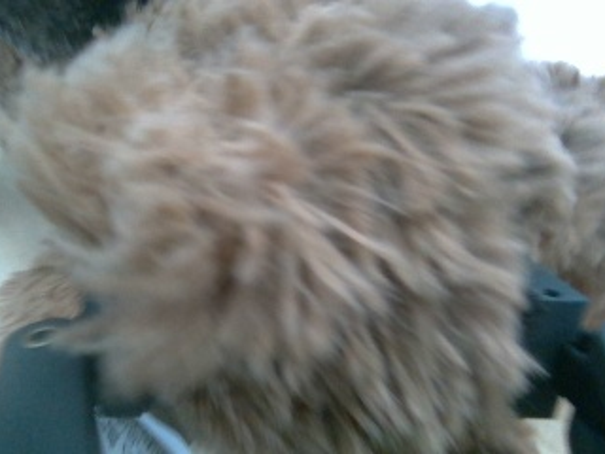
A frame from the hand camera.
What is the depth value of the surface at [500, 108]? Give it in mm.
Answer: The surface at [500, 108] lies at roughly 76 millimeters from the camera.
What is the true 3D distance from the surface at [320, 417] to the surface at [500, 108]? Give it in mm.
Answer: The distance separating the surface at [320, 417] and the surface at [500, 108] is roughly 62 millimeters.
Camera distance of the surface at [169, 309]? Give it in mm.
Answer: The camera sees the surface at [169, 309] at a depth of 66 millimeters.
